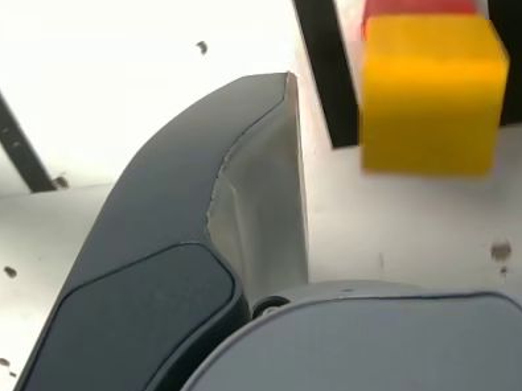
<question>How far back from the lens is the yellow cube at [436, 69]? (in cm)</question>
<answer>14.6</answer>
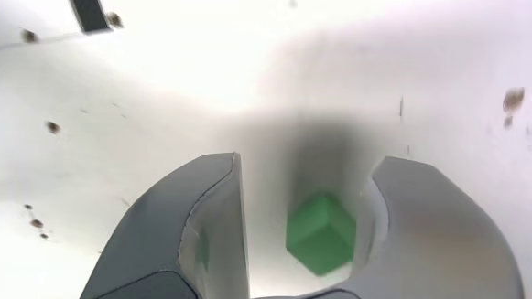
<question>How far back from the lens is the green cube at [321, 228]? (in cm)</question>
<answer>25.3</answer>
